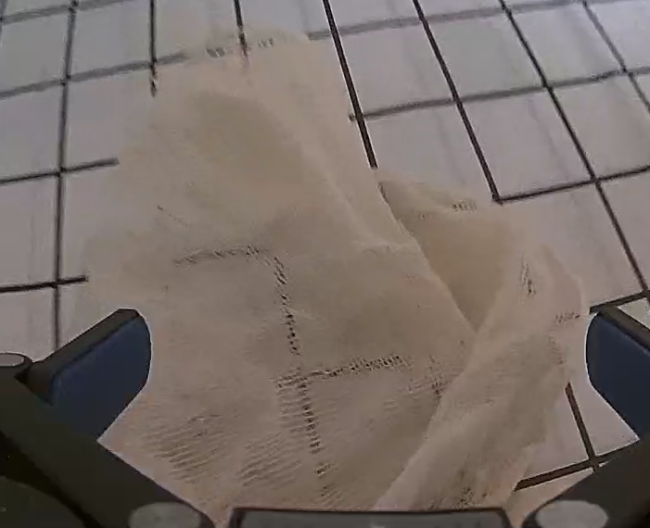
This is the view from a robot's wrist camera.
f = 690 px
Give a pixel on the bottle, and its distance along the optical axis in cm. I can't answer that: there isn't a bottle in the photo.
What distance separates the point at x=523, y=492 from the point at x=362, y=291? 7.6 cm
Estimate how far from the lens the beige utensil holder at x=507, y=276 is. No beige utensil holder in view, so I can't say.
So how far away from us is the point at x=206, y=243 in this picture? 22.7 cm
